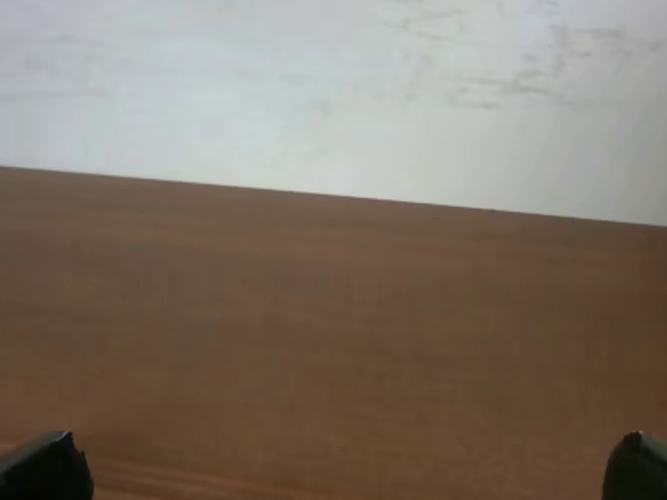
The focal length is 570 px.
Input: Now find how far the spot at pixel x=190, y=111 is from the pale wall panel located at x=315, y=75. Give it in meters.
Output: Looks like 0.141m.
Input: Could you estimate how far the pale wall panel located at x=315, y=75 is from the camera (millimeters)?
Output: The pale wall panel located at x=315, y=75 sits about 567mm away.
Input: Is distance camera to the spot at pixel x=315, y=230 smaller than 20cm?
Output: No
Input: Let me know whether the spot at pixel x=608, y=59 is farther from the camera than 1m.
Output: No
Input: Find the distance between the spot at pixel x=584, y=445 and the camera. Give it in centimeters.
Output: Maybe 32.7cm.
